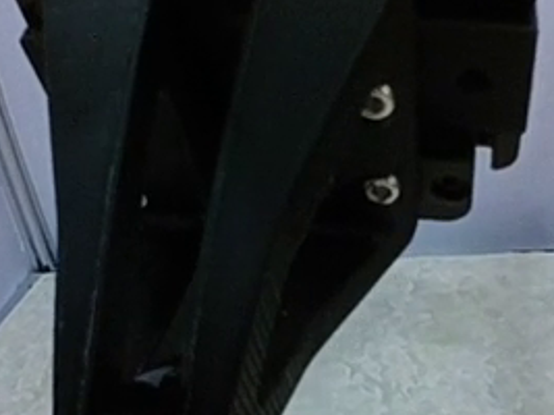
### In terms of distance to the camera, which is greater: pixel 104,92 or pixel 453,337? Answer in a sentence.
That would be pixel 453,337.

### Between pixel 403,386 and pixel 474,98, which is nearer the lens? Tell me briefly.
Pixel 474,98, it seems.

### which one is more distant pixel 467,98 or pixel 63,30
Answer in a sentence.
Pixel 467,98 is farther.

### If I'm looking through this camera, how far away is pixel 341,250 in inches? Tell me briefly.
Roughly 4.8 inches.

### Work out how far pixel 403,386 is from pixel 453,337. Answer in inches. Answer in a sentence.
I'd say 3.2 inches.

